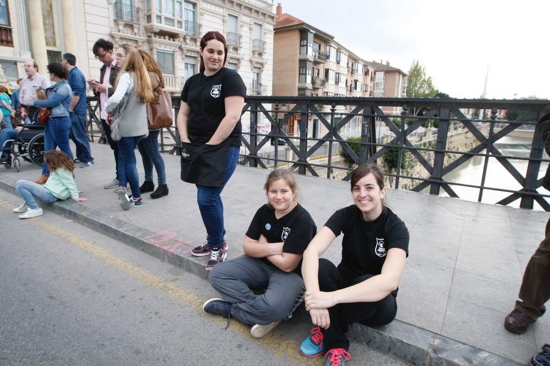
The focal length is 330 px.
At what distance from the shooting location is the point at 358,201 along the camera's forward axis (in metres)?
2.09

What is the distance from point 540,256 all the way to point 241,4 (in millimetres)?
29874

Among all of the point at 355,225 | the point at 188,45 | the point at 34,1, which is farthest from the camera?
the point at 188,45

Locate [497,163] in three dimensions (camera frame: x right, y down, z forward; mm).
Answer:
(28584, -2446, 42781)

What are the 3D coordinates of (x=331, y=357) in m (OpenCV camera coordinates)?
(0.32, 0.98, 1.87)

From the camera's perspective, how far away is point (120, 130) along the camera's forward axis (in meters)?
4.03

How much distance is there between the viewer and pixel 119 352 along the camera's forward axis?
1.96 metres

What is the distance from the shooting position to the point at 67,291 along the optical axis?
8.49 ft

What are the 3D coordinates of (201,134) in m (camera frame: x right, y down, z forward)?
(-0.61, -0.40, 2.78)

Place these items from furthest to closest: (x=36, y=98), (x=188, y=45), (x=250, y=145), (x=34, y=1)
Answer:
(x=188, y=45), (x=34, y=1), (x=250, y=145), (x=36, y=98)

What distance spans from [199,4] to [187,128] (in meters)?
26.0

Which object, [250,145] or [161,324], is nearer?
[161,324]

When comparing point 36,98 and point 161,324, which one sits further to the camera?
point 36,98

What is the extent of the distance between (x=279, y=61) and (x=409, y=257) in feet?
132

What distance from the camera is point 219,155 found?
2.72m

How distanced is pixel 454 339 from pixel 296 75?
130 feet

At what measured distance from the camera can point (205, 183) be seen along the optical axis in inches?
105

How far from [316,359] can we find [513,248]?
243cm

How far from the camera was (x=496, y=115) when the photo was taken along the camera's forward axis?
4625 millimetres

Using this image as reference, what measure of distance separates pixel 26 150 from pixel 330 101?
5983 mm

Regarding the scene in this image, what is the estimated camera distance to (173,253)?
9.98 ft

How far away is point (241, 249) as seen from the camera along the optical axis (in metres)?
3.13

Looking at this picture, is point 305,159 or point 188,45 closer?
point 305,159
